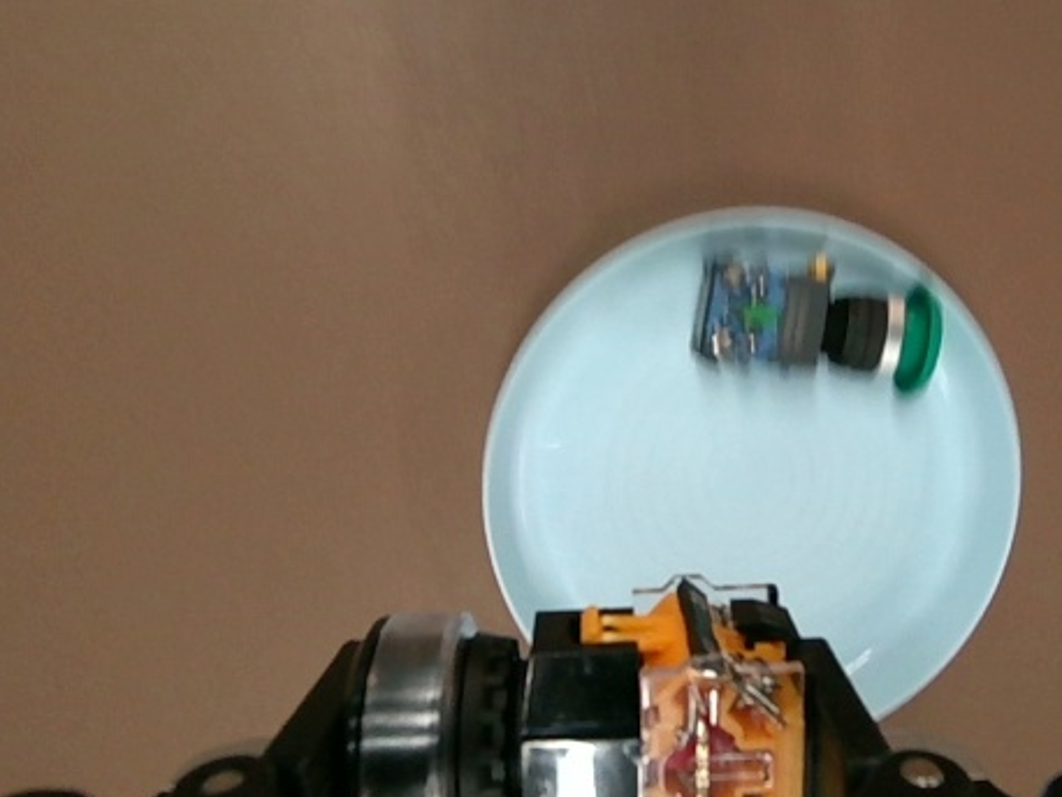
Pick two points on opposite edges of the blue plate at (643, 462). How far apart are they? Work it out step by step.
Physical span ≈ 18.4 cm
Opposite edges: (504, 385), (1017, 503)
Span in pixels = √((1017 − 504)² + (503 − 385)²) = 526 px
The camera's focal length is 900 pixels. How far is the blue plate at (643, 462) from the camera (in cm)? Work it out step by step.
Distance from the camera = focal length × physical span ÷ span in pixels = 900 × 18.4 ÷ 526 = 31.5 cm
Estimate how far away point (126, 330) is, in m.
0.299
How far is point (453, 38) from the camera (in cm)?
30.4
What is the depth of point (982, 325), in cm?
32.8
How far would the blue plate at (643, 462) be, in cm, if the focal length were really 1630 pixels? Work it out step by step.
Distance from the camera = focal length × physical span ÷ span in pixels = 1630 × 18.4 ÷ 526 = 57.0 cm
